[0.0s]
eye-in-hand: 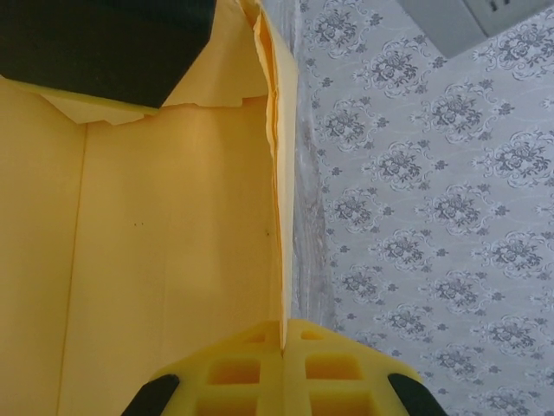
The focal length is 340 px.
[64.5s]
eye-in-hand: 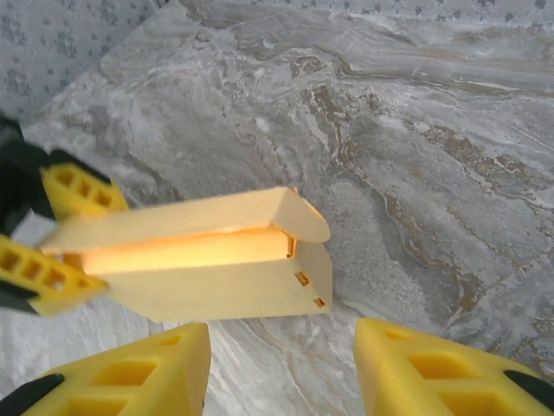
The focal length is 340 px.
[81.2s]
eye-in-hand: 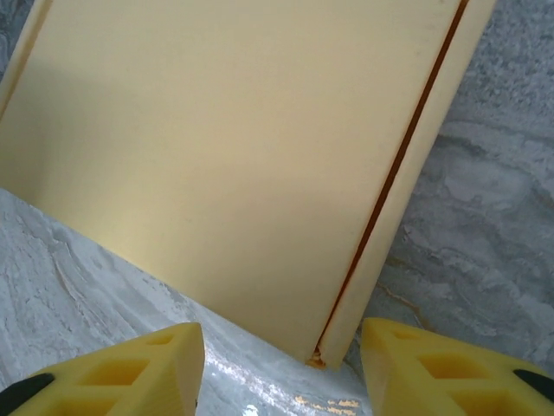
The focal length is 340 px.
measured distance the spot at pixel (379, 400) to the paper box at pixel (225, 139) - 7.8 centimeters.
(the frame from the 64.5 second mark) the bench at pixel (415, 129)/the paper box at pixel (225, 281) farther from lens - The bench.
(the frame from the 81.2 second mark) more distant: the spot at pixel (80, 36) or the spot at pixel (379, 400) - The spot at pixel (80, 36).
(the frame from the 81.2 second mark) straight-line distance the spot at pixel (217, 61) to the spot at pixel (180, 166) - 3.3 centimeters.
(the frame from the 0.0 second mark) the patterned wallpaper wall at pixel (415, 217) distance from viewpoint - 43.9 centimeters.
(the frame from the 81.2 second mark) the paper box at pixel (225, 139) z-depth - 9.5 centimeters.
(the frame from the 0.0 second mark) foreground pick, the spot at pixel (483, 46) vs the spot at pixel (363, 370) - The spot at pixel (363, 370).
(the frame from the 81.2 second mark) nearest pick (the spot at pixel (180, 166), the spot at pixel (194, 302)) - The spot at pixel (180, 166).
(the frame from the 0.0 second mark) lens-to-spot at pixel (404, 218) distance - 44.5 centimeters.
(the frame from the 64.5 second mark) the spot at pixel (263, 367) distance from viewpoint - 27.1 centimeters.
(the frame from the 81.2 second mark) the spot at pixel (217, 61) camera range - 9.9 centimeters.
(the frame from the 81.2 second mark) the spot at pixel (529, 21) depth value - 11.2 centimeters.
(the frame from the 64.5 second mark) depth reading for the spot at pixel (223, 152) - 42.1 centimeters.
